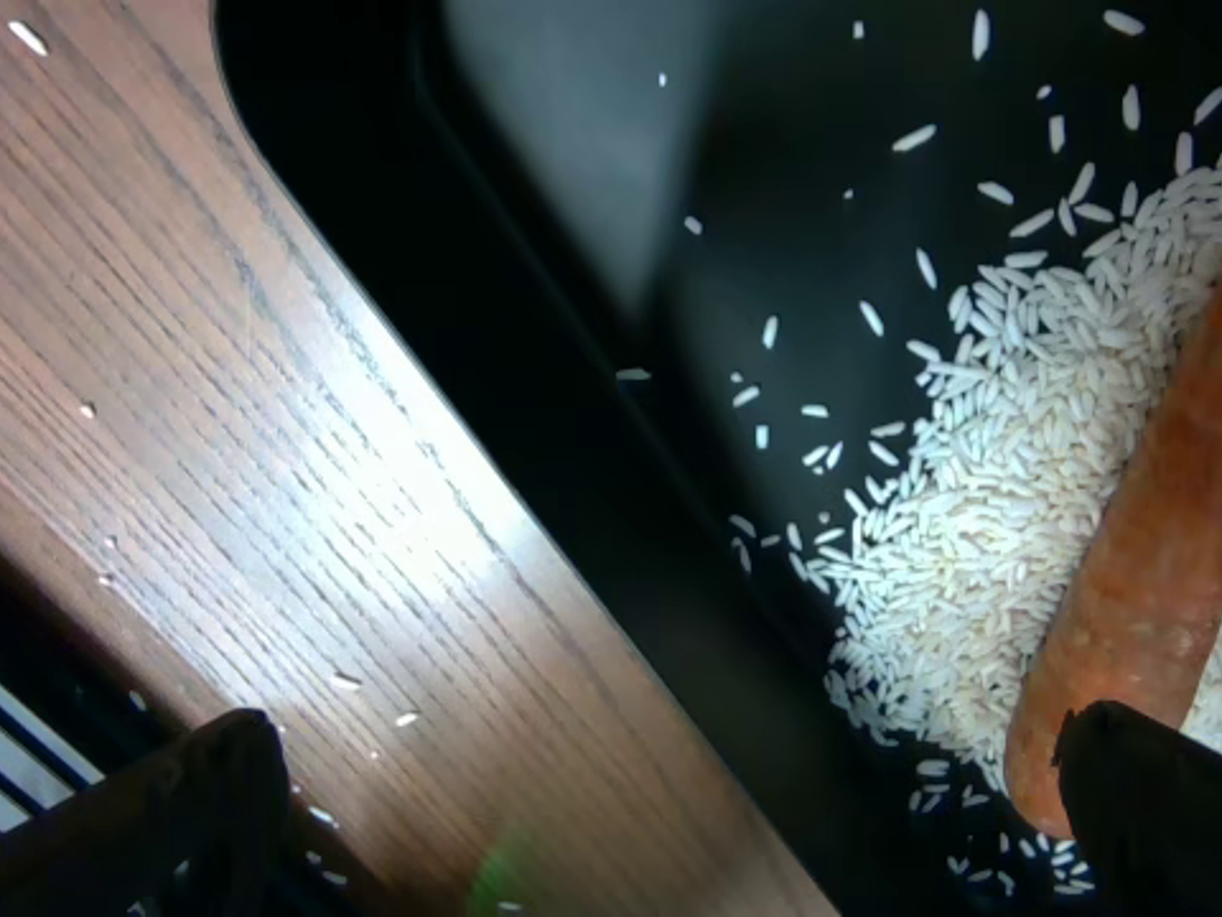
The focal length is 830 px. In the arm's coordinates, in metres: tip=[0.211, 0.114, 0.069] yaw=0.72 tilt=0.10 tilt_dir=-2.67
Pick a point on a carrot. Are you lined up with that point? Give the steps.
Carrot: pixel (1149, 594)
Going straight down, the gripper lands at: (702, 460)
Error right in the image ≈ 0.081 m
Error up in the image ≈ -0.011 m
Image right, in the arm's axes = (cos(yaw), sin(yaw)) = (cos(0.72), sin(0.72)) = (0.752, 0.659)
Image up, in the arm's axes = (-sin(yaw), cos(yaw)) = (-0.659, 0.752)
Move = error right · image right + error up · image up = 0.081 · (0.752, 0.659) + (-0.011) · (-0.659, 0.752) = (0.068, 0.045) m
Target = tip + move = (0.211, 0.114) + (0.068, 0.045) = (0.279, 0.159) m
Length of the move = √(0.068² + 0.045²) = 0.082 m
Lined up (within 0.02 m)? 0.082 ≥ 0.02, so no
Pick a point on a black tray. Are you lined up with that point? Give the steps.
Black tray: pixel (474, 136)
Going straight down, the gripper lands at: (702, 460)
Error right in the image ≈ -0.042 m
Error up in the image ≈ 0.061 m
Image right, in the arm's axes = (cos(yaw), sin(yaw)) = (cos(0.72), sin(0.72)) = (0.752, 0.659)
Image up, in the arm's axes = (-sin(yaw), cos(yaw)) = (-0.659, 0.752)
Move = error right · image right + error up · image up = -0.042 · (0.752, 0.659) + 0.061 · (-0.659, 0.752) = (-0.072, 0.018) m
Target = tip + move = (0.211, 0.114) + (-0.072, 0.018) = (0.139, 0.132) m
Length of the move = √((-0.072)² + 0.018²) = 0.074 m
Lined up (within 0.02 m)? 0.074 ≥ 0.02, so no
